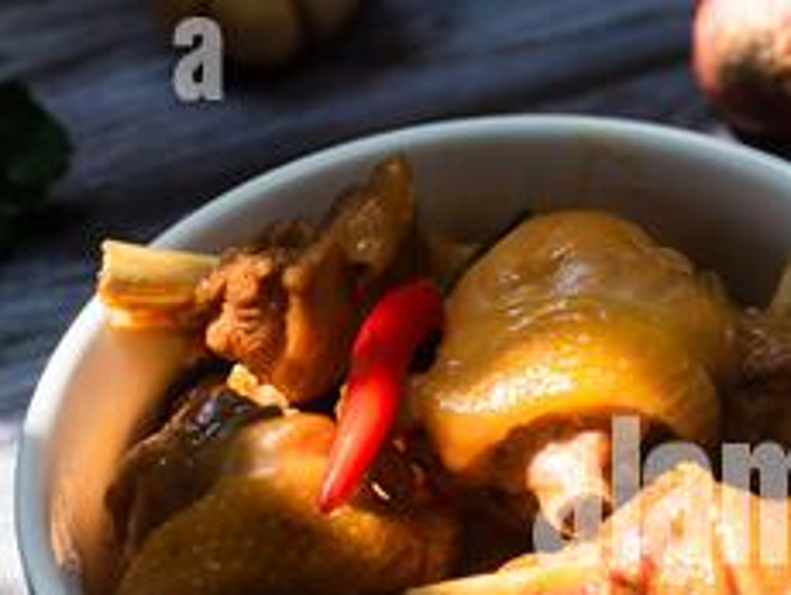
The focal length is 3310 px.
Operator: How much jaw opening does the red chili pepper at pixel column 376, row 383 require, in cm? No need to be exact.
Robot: 1 centimeter
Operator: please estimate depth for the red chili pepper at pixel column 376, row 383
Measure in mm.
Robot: 529 millimeters
